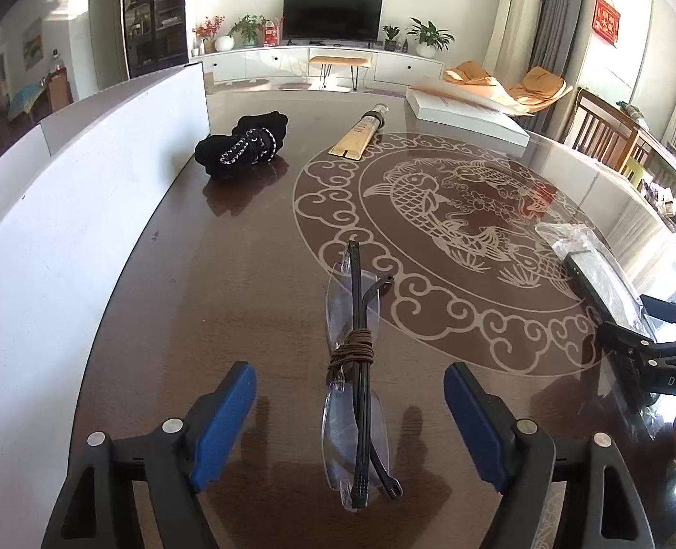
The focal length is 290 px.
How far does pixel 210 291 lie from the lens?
168mm

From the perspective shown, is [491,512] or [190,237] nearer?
[491,512]

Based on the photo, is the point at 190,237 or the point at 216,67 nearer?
the point at 190,237

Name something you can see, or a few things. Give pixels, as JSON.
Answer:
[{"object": "glasses", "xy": [354, 377]}]

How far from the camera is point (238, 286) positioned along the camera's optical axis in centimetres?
17.2

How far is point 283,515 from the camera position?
0.093 metres

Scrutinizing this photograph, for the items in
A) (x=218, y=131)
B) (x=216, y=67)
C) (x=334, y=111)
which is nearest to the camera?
(x=218, y=131)

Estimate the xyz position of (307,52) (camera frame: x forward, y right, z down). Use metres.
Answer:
(2.096, -0.288, -2.011)

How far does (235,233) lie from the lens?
0.203m

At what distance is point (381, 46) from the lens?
7.018 feet

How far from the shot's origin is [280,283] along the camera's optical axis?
175mm

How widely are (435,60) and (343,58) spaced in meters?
0.846

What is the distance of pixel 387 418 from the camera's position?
12.6cm

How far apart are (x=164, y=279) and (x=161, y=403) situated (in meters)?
0.084

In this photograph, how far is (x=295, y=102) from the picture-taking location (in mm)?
414

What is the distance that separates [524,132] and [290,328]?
50.3cm

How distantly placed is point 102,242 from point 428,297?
0.707 feet

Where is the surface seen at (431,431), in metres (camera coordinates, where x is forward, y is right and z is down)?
(0.122, 0.045, 0.076)
